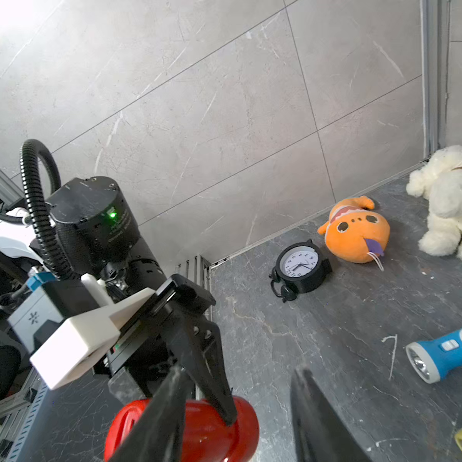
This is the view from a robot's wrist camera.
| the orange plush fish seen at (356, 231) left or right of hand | right |
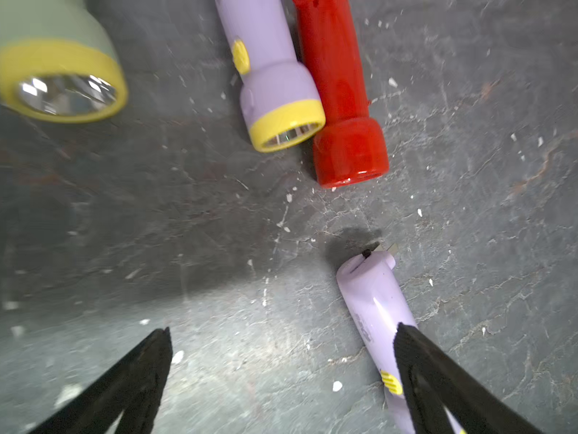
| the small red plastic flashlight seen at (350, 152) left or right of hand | right |
